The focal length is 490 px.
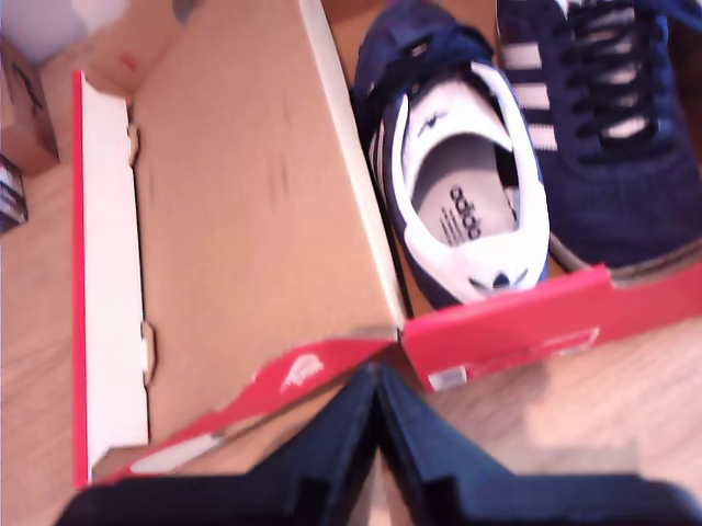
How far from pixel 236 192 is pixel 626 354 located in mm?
245

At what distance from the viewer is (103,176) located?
1.269 feet

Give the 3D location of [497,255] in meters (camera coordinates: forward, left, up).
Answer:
(0.217, -0.059, 0.008)

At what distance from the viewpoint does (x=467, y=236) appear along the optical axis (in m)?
0.311

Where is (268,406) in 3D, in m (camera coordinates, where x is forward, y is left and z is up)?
(0.220, 0.042, -0.059)

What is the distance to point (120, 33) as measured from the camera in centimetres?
41.8

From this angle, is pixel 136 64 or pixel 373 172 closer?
pixel 373 172

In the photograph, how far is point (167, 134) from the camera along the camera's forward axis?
38.6 cm

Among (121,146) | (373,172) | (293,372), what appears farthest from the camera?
(121,146)

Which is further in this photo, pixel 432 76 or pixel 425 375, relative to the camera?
pixel 432 76

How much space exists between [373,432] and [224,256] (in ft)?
0.677

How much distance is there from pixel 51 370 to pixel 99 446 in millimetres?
101

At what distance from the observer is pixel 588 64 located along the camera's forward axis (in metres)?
0.280

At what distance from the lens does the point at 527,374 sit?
0.285 meters

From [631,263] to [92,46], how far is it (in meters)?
0.543

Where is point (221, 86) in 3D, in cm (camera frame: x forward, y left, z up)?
(34.2, 9.8, 12.9)

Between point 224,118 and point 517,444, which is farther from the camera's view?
point 224,118

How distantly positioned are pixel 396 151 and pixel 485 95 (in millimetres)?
61

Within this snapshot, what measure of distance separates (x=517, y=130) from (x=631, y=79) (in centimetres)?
7.1

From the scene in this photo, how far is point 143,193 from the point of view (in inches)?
15.46

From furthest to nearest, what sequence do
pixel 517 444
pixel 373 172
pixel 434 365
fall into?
pixel 373 172, pixel 517 444, pixel 434 365

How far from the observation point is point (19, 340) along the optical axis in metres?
0.372

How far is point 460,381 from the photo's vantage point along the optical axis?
11.29 inches
